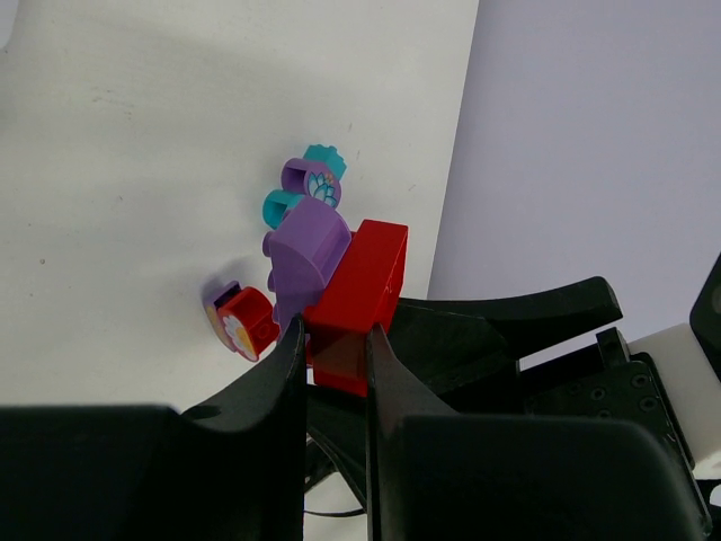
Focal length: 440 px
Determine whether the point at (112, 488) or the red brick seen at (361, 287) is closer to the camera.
the point at (112, 488)
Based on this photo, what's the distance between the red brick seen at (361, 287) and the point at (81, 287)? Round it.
~25 cm
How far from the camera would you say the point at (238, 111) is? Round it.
~37 cm
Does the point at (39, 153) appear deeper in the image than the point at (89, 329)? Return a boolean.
false
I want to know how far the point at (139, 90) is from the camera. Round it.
~30 cm
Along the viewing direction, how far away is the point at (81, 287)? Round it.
~30 cm
